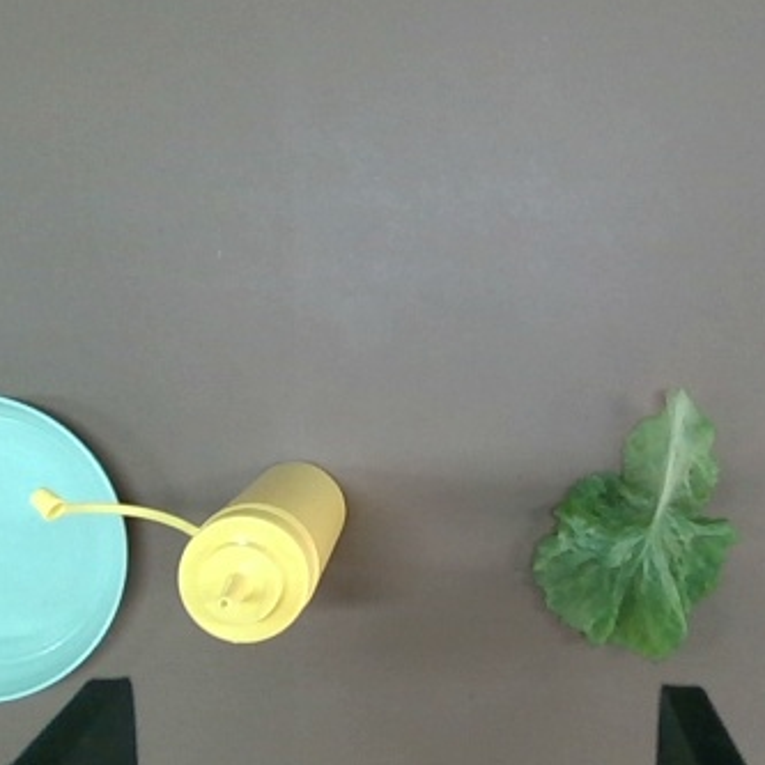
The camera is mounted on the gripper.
To nest the lettuce leaf onto the yellow bottle at pixel x=253, y=563, which horizontal direction must the lettuce leaf move as the camera sees it: left or right?
left
Nudging the yellow bottle at pixel x=253, y=563 so it sits further from the image's vertical centre line means moving it which way, right or left?
left
On which side should I place a label so it stays clear of the lettuce leaf, right or left?
left
